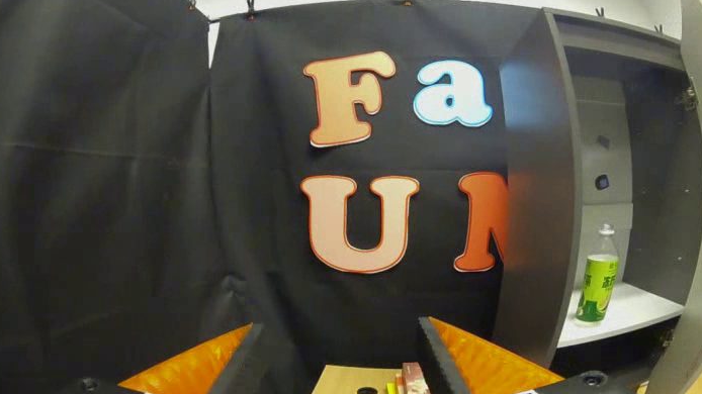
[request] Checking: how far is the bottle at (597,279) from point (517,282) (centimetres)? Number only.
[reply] 22.6
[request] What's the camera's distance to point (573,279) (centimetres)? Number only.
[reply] 40.6
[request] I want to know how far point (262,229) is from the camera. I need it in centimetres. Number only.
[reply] 97.9
